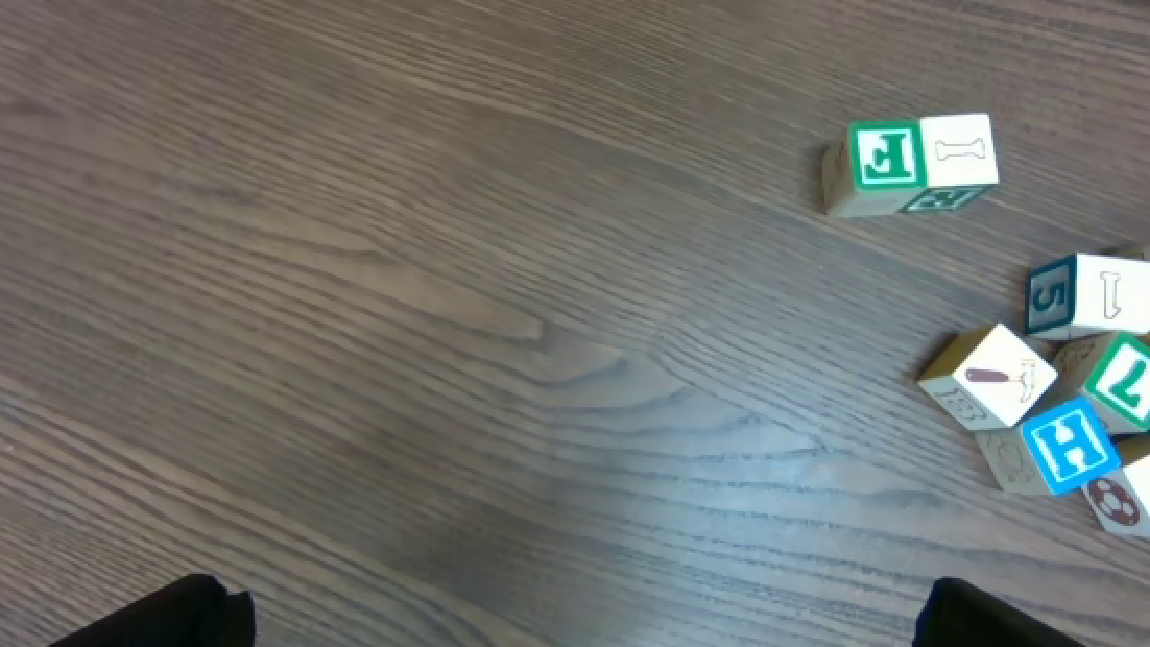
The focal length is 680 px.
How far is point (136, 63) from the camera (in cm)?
31.9
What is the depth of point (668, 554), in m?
0.29
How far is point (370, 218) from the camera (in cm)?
30.7
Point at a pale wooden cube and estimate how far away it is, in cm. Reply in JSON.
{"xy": [988, 376], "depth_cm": 26.5}
